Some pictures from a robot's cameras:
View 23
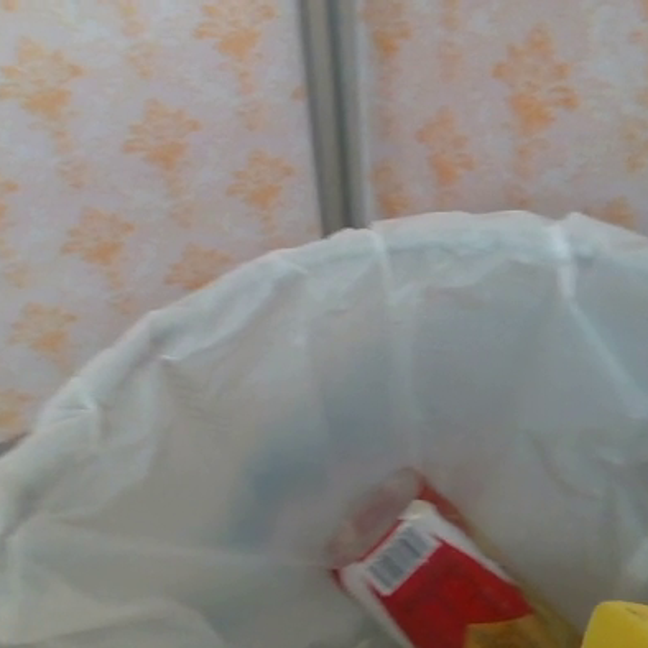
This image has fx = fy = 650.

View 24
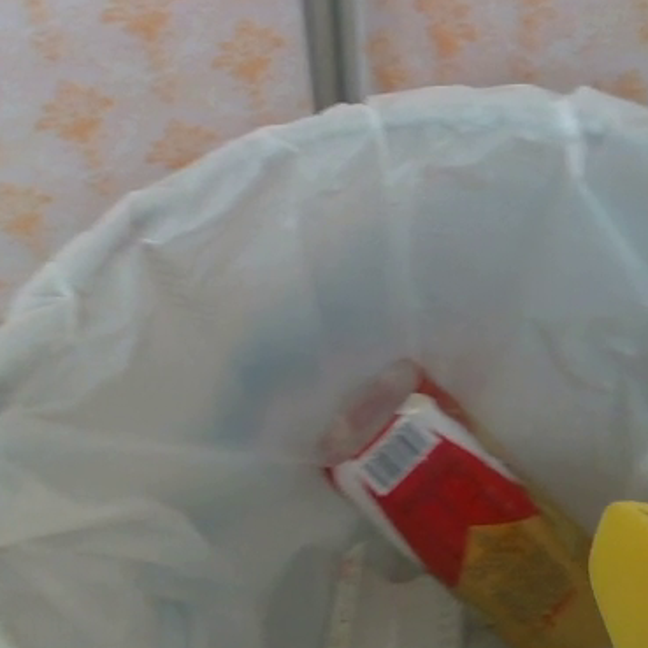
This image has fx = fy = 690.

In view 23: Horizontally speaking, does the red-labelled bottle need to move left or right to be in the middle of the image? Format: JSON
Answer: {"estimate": "left"}
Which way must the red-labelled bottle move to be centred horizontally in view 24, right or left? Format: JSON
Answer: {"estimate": "left"}
